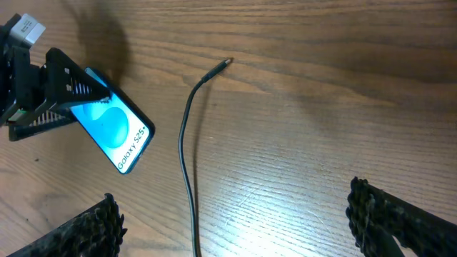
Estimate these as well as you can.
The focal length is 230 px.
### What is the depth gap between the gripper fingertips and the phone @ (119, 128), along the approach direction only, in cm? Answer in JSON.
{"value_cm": 19.8}

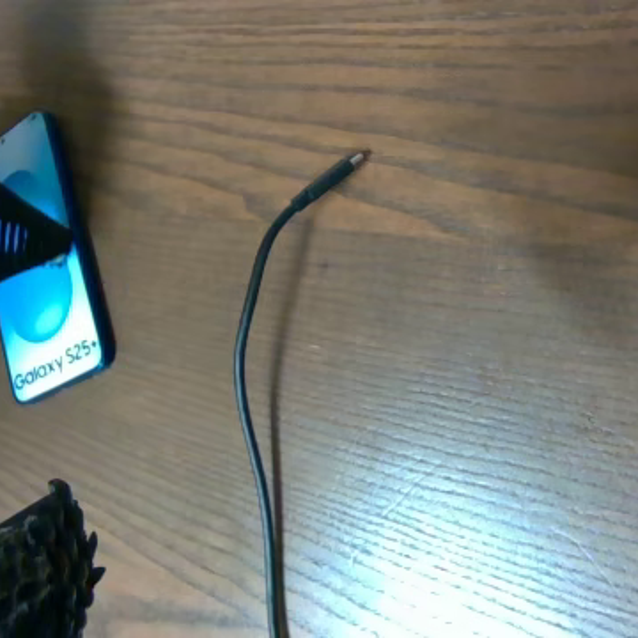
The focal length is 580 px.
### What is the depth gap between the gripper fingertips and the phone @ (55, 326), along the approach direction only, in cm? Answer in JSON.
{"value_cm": 20.4}

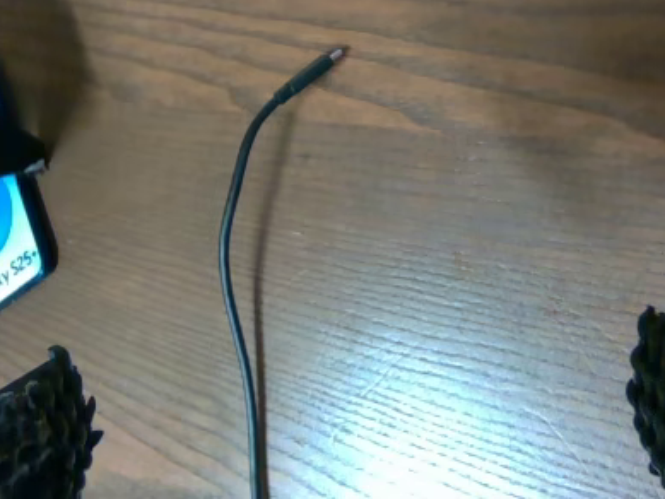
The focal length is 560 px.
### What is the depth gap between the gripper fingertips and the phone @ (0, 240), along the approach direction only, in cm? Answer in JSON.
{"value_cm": 20.5}

